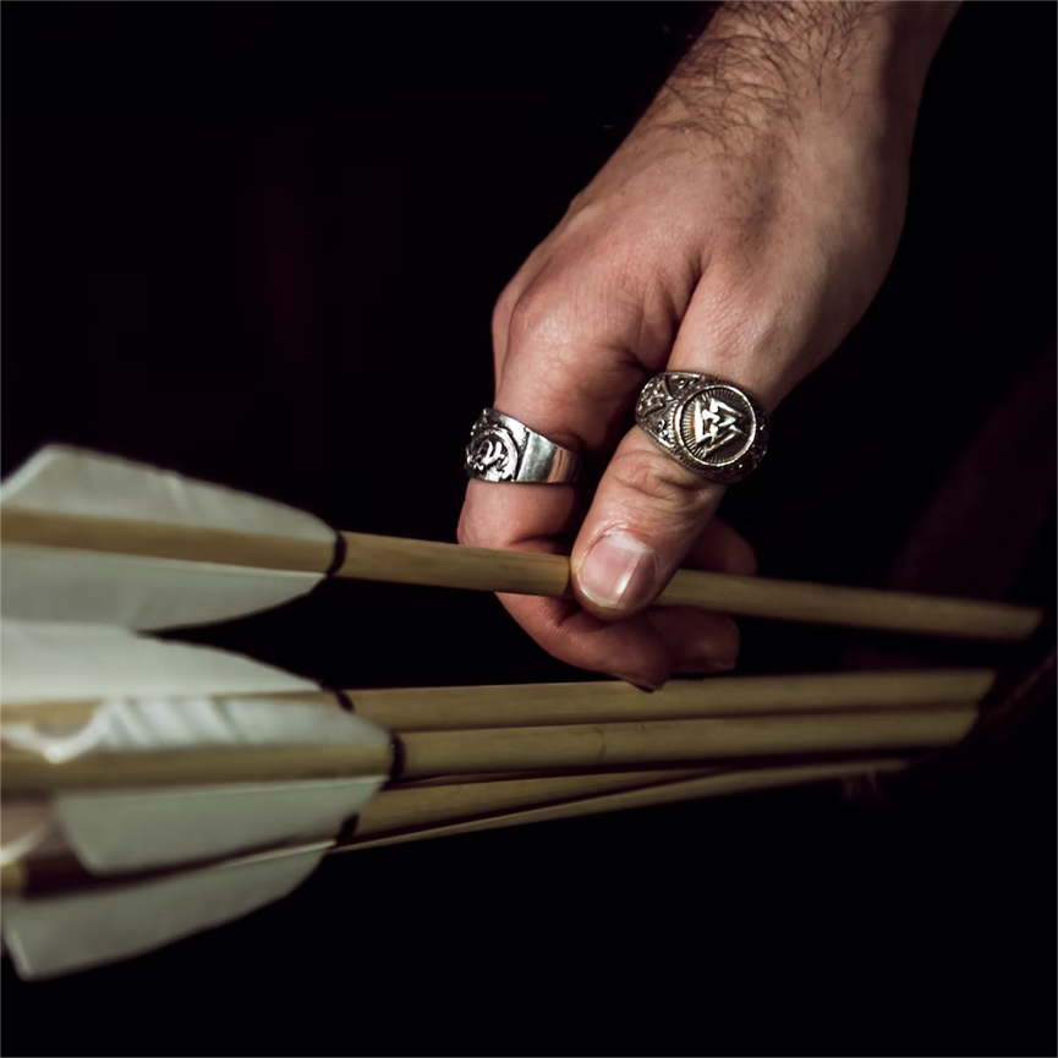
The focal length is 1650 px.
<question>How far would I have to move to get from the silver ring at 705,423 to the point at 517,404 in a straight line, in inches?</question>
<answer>Roughly 1.7 in.</answer>
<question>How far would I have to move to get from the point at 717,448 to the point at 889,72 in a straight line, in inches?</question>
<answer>Roughly 3.9 in.</answer>
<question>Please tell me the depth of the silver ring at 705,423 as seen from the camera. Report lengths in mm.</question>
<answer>Roughly 319 mm.</answer>
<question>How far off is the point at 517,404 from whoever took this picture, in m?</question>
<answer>Roughly 0.341 m.</answer>
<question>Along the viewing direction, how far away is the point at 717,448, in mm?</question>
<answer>Roughly 319 mm.</answer>
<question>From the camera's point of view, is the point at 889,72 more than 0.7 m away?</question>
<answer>No.</answer>
